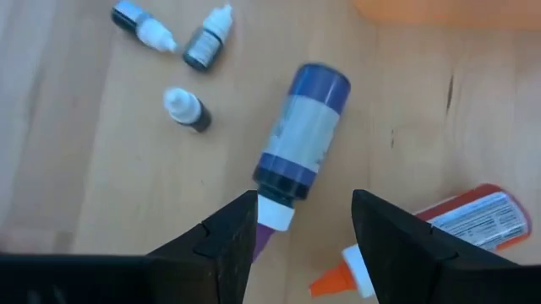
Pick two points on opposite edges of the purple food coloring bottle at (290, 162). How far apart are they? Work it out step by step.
True span ≈ 3.2 cm
Endpoints: (263, 151), (316, 173)
Span in the image = sqrt((316 - 263)^2 + (173 - 151)^2) = 57 px
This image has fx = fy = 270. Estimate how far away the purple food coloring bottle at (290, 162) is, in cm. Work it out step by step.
Distance from the camera = focal length * true span / span in the image = 270 * 3.2 / 57 = 15.2 cm
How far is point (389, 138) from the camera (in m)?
0.181
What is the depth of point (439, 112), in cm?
18.3
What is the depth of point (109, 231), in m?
0.174
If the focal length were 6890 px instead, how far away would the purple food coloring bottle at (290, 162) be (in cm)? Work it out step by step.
Distance from the camera = focal length * true span / span in the image = 6890 * 3.2 / 57 = 386.8 cm
